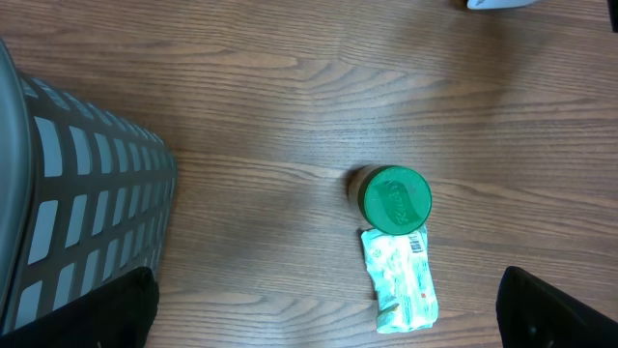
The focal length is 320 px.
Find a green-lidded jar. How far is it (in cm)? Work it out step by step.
Pixel: (389, 192)
Edge pixels: (390, 165), (390, 233)
Span in pixels = 233 − 165 = 68 px
Actual span ≈ 6.3 cm
Distance = focal length × actual span ÷ span in pixels = 320 × 6.3 ÷ 68 = 29.6 cm
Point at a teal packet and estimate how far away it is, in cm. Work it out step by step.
Pixel: (396, 252)
Edge pixels: (374, 283), (430, 274)
Span in pixels = √((430 − 374)² + (283 − 274)²) = 57 px
Actual span ≈ 6.4 cm
Distance = focal length × actual span ÷ span in pixels = 320 × 6.4 ÷ 57 = 35.9 cm
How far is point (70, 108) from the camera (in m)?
0.151
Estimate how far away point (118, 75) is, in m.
0.359
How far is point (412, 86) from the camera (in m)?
0.375
